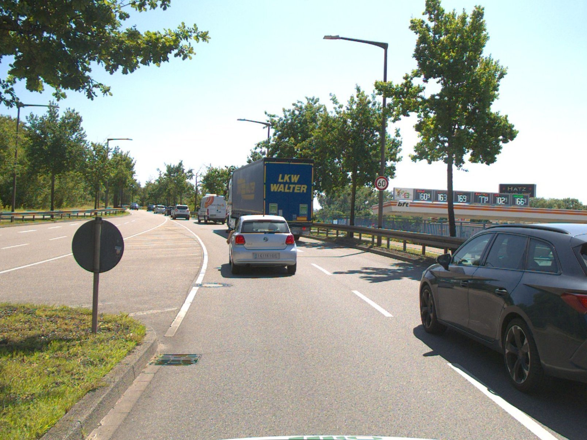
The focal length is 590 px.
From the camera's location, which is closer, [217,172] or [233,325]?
[233,325]

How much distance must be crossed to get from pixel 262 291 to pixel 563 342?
25.2 ft

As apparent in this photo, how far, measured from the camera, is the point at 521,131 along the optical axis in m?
18.8

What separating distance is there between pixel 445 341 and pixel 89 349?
13.6 feet

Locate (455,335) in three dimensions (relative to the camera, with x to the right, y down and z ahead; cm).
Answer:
(211, 143, 767)

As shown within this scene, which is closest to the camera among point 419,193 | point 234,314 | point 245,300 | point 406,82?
point 234,314

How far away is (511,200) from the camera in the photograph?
166 ft

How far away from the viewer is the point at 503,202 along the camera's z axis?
1993 inches

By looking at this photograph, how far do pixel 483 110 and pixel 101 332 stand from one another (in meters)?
14.1

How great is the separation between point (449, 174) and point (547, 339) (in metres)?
14.1

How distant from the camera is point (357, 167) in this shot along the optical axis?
101 ft

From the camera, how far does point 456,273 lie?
7019mm

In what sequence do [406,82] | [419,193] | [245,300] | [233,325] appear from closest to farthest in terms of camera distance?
1. [233,325]
2. [245,300]
3. [406,82]
4. [419,193]

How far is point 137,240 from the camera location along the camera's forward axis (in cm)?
2888

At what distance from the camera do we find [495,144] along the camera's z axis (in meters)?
18.3

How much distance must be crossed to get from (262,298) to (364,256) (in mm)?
10336

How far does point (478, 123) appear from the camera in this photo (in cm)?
1761

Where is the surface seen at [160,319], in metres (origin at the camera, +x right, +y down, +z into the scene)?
(-1.97, 1.41, 8.80)

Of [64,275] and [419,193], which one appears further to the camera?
[419,193]

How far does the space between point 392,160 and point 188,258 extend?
14.1 meters

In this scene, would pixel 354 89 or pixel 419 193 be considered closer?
pixel 354 89

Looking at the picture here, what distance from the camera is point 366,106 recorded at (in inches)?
1143

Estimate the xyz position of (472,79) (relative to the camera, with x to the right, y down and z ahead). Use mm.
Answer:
(5305, -3968, 17471)
